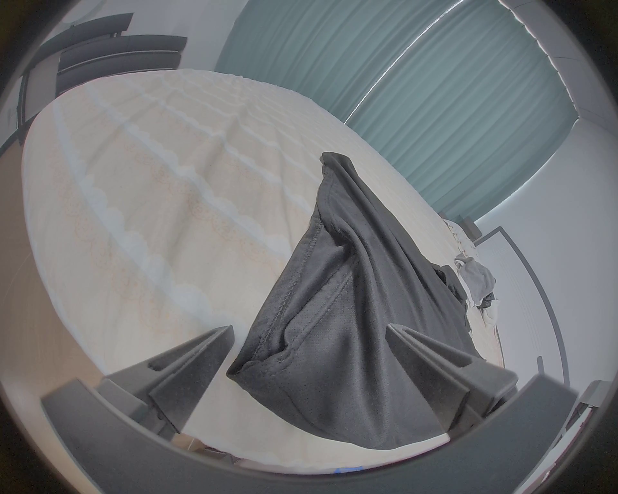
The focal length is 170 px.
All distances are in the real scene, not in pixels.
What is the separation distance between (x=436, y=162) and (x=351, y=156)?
1421 mm

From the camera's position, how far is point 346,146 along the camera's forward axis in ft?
1.768

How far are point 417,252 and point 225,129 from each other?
384 mm

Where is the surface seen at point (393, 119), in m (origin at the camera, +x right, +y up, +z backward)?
(0.752, 1.120, -1.139)

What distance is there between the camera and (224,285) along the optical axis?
4.03 inches

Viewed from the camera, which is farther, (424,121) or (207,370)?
(424,121)

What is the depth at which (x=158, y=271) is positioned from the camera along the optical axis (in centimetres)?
8.1

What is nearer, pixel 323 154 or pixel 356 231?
pixel 356 231

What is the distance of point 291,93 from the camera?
0.770m

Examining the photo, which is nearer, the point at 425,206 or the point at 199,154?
the point at 199,154

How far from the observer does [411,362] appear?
0.062 metres

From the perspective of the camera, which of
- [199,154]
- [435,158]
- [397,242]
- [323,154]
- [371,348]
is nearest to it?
[371,348]

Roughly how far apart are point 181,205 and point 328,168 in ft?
0.818

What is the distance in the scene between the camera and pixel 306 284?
0.133 meters

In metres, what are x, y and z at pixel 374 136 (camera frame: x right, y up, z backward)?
(0.604, 1.005, -1.293)

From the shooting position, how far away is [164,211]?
99 mm

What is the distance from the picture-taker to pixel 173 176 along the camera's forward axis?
0.377 ft

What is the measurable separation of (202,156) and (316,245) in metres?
0.151

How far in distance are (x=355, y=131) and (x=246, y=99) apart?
53.04 inches

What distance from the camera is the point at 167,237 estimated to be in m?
0.093

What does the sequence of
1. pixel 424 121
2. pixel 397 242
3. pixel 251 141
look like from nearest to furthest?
1. pixel 251 141
2. pixel 397 242
3. pixel 424 121

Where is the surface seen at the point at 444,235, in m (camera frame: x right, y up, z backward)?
(0.817, 0.072, -0.824)

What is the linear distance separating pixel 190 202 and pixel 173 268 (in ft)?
0.188
